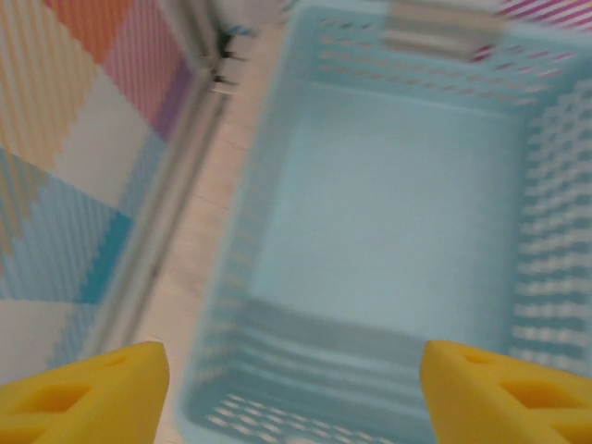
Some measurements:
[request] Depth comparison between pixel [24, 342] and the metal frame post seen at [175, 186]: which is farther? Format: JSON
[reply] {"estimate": "metal frame post seen at [175, 186]"}
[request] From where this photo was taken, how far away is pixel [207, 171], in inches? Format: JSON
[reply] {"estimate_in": 12.8}
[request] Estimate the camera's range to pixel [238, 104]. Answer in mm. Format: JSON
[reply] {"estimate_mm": 336}
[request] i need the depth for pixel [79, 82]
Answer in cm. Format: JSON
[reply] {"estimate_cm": 24.7}
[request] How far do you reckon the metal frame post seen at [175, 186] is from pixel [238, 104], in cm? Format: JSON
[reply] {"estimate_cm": 9.8}
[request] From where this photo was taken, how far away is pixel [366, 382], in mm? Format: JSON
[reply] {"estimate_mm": 262}
